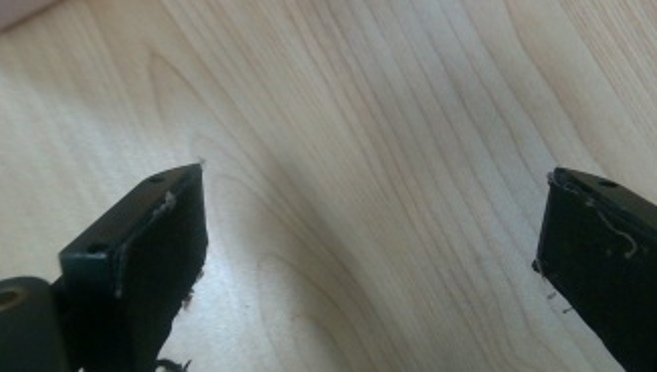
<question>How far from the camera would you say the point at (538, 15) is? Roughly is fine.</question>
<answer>~6 in</answer>
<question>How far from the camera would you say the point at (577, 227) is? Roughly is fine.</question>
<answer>~3 in</answer>
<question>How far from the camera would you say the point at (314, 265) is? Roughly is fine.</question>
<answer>~6 in</answer>
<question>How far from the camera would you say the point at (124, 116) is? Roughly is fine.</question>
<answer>~6 in</answer>
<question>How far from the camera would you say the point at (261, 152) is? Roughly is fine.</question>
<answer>~6 in</answer>
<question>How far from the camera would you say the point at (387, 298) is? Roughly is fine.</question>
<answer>~6 in</answer>
